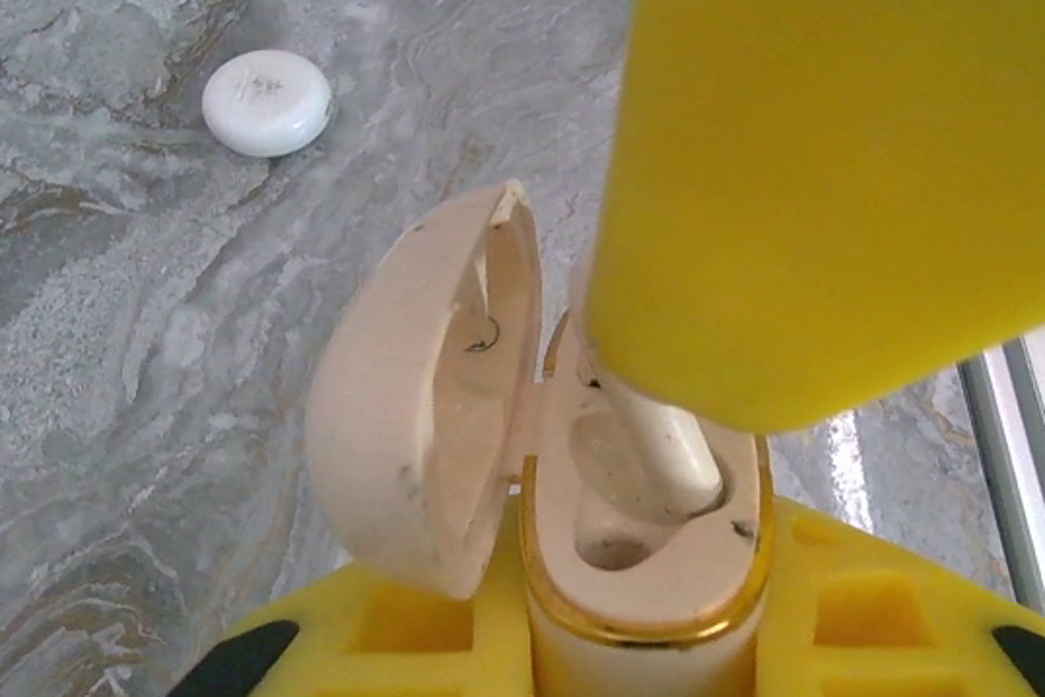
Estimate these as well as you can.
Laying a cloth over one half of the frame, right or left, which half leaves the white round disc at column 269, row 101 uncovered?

right

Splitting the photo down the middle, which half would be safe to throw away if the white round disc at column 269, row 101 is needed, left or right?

right

